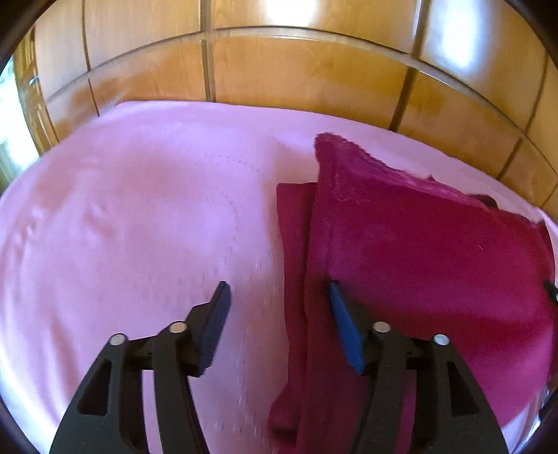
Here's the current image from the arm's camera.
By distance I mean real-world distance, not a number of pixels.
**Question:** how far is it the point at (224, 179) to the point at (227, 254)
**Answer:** approximately 0.072 m

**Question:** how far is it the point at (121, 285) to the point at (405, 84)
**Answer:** approximately 0.466 m

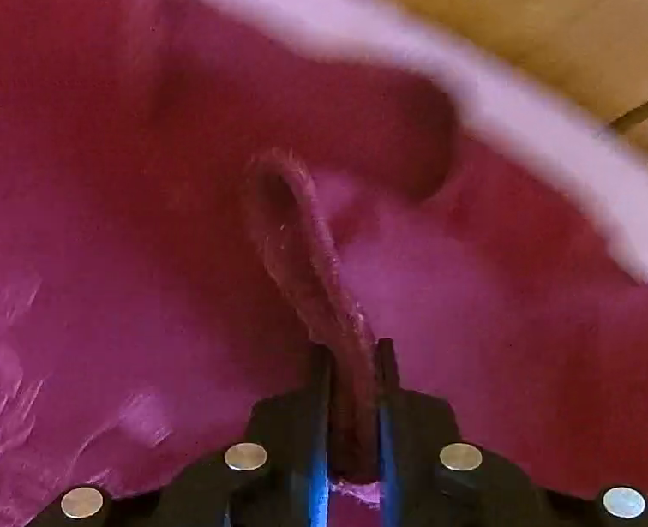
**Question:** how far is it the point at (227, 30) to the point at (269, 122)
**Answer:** approximately 0.041 m

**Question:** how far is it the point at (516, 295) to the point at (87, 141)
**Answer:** approximately 0.174 m

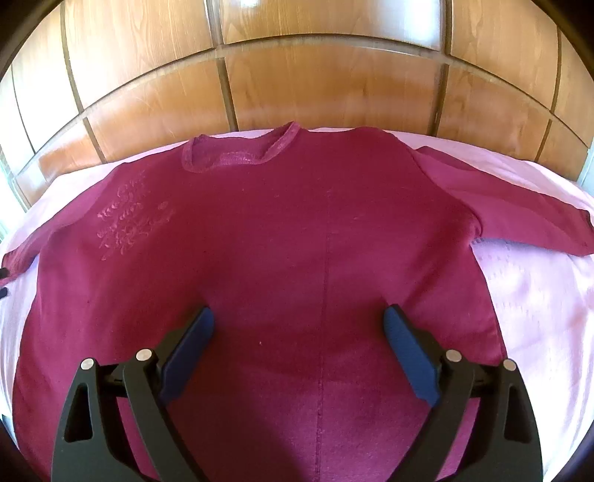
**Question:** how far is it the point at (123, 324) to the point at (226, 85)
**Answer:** approximately 0.382 m

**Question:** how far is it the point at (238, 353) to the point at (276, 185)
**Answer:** approximately 0.121 m

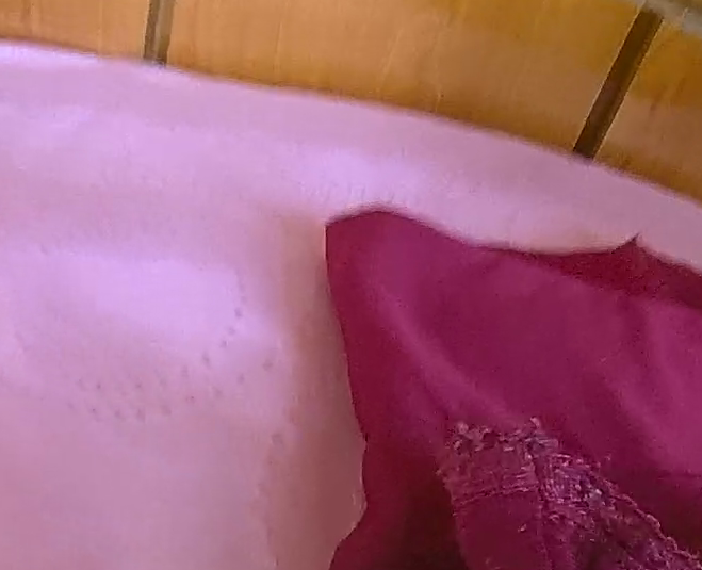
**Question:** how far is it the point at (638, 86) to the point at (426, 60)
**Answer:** approximately 0.171 m

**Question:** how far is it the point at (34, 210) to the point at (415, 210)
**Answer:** approximately 0.196 m

